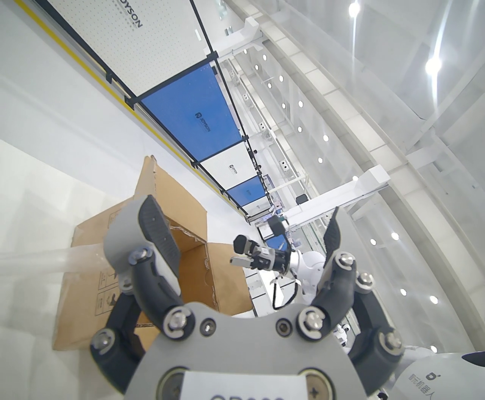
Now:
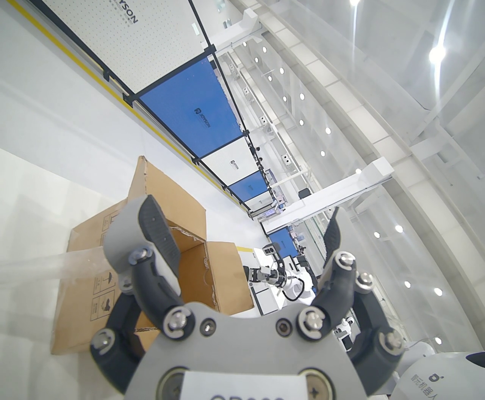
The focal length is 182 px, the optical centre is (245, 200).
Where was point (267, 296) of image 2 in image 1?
[263, 301]
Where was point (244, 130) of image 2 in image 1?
[244, 135]
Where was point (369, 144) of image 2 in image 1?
[366, 152]
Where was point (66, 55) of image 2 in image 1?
[70, 56]
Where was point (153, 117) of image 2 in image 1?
[154, 120]
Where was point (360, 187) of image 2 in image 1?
[357, 194]
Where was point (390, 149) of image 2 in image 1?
[386, 157]
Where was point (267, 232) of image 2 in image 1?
[264, 237]
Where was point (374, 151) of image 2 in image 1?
[371, 159]
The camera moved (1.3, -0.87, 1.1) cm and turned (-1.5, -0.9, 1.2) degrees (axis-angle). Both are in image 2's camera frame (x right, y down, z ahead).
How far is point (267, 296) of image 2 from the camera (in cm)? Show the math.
In image 1: (263, 301)
Lens distortion: small
With the camera's turn undone = (263, 301) rotated by (1.5, 0.9, -1.2) degrees = (268, 295)
Parallax in x = 268 - 267 = 1 px, too small to triangulate
Depth by eye ≈ 315.4 cm
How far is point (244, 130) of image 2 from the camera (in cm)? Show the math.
In image 1: (244, 135)
Lens distortion: small
With the camera's turn undone = (244, 135) rotated by (1.5, 0.9, -1.2) degrees = (245, 130)
Parallax in x = 245 - 244 = 1 px, too small to triangulate
Depth by eye ≈ 312.8 cm
